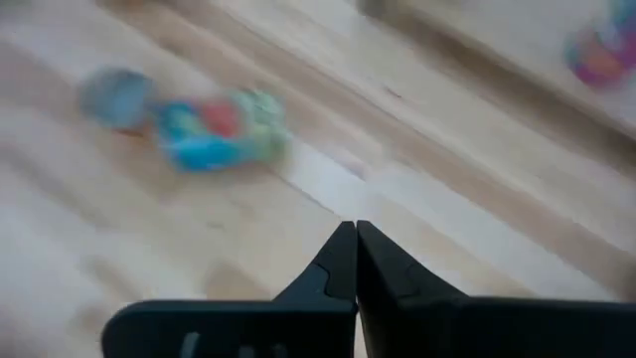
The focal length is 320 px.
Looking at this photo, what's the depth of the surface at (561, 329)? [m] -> 0.036 metres, roughly.
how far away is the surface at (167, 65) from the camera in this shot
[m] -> Approximately 0.364 metres.
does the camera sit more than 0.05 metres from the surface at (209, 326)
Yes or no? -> no
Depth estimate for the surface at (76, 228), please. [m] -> Depth: 0.312 metres.
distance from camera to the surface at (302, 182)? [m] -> I'd say 0.333 metres.
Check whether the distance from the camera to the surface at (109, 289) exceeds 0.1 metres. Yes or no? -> yes
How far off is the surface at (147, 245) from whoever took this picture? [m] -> Approximately 0.310 metres.
